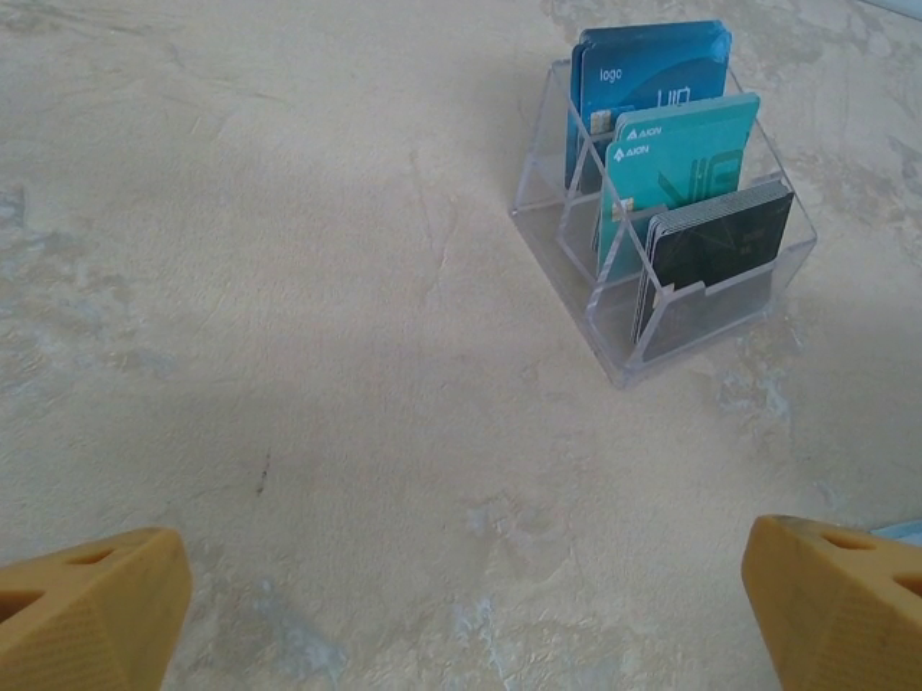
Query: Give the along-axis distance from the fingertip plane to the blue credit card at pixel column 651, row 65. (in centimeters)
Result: about 18.5 cm
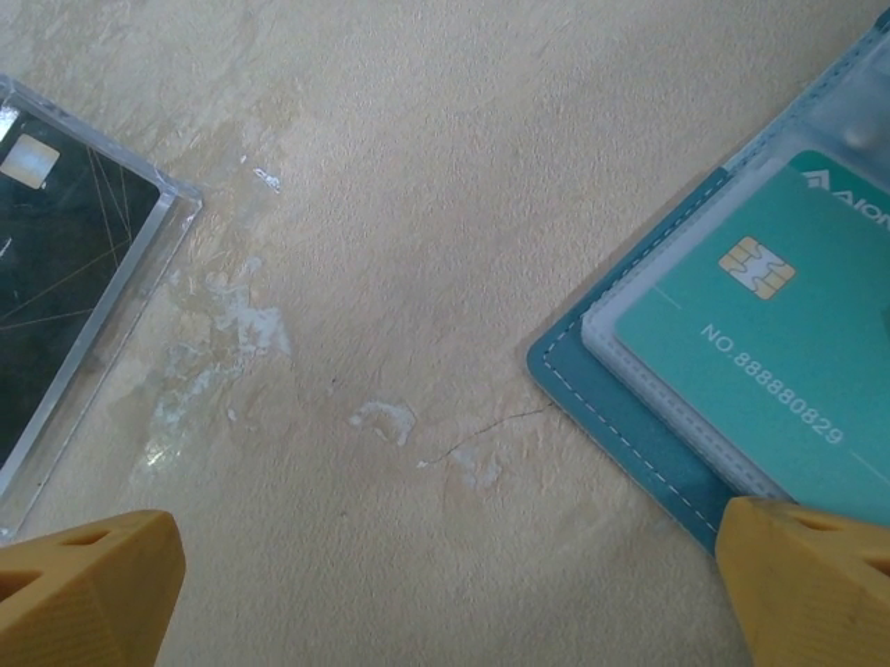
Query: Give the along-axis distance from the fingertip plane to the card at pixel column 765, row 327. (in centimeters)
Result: about 1.8 cm
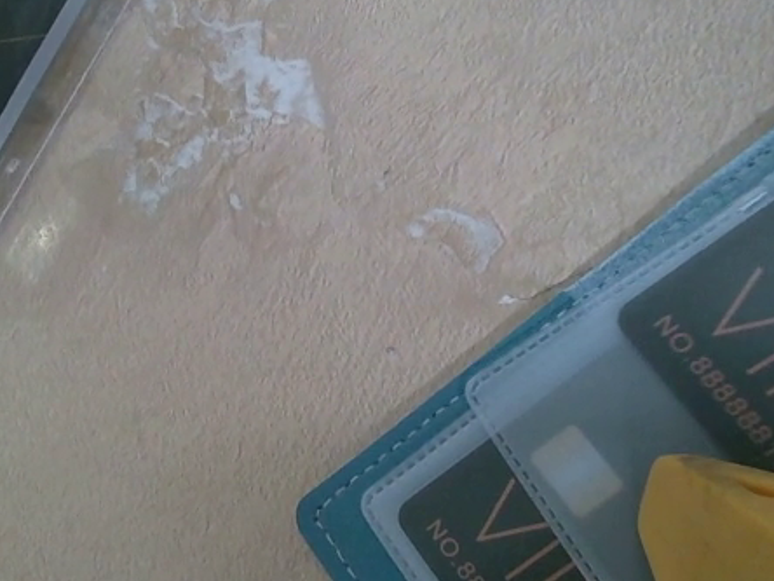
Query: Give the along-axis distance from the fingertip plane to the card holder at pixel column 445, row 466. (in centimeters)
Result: about 1.1 cm
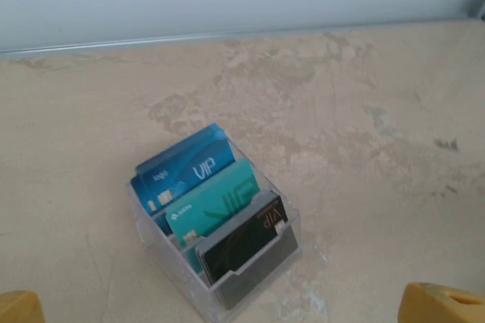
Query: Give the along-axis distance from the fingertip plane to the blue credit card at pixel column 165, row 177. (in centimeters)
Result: about 18.2 cm
